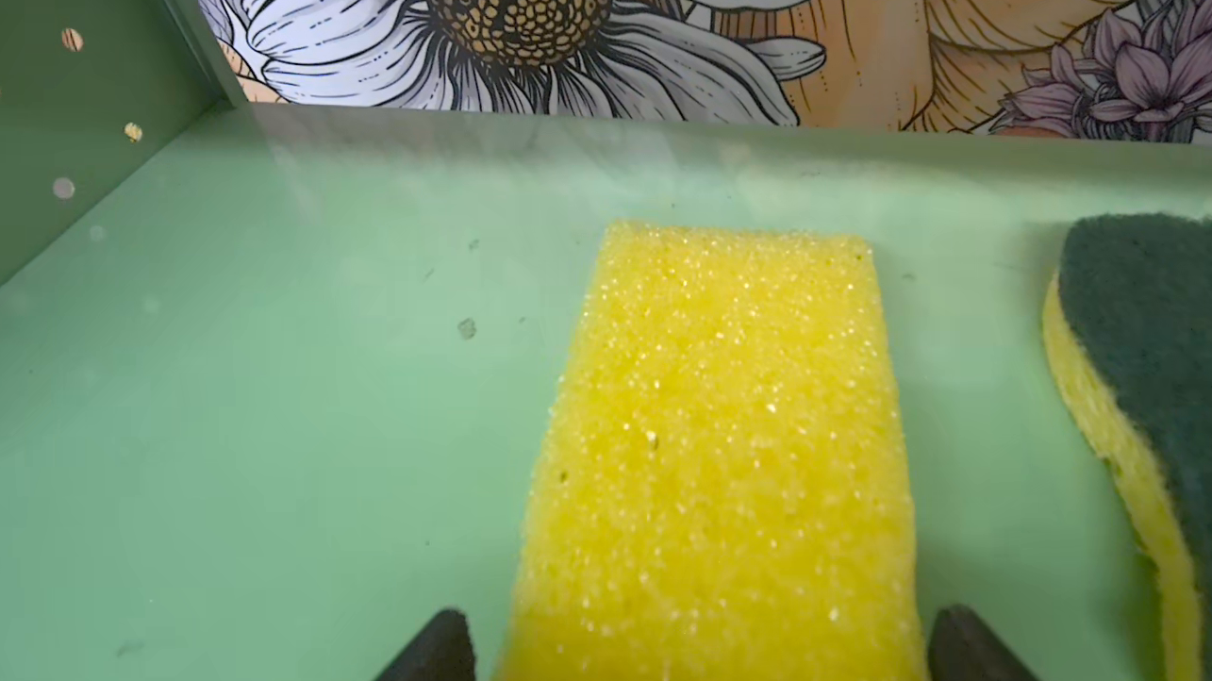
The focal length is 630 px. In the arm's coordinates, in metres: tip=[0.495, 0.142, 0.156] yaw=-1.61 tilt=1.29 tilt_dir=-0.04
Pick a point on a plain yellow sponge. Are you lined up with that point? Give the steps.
Plain yellow sponge: pixel (715, 447)
Spot straight below the gripper: (693, 645)
Offset right in the picture ~ 0.005 m
Offset up in the picture ~ 0.032 m
Picture right, in the arm's axes = (cos(yaw), sin(yaw)) = (cos(-1.61), sin(-1.61)) = (-0.039, -0.999)
Picture up, in the arm's axes = (-sin(yaw), cos(yaw)) = (0.999, -0.039)
Move = offset right * picture right + offset up * picture up = 0.005 * (-0.039, -0.999) + 0.032 * (0.999, -0.039) = (0.032, -0.006) m
Target = tip + move = (0.495, 0.142) + (0.032, -0.006) = (0.527, 0.136) m
Distance to move = sqrt(0.032**2 + (-0.006)**2) = 0.033 m
Lined up (within 0.02 m)? 0.033 >= 0.02, so no
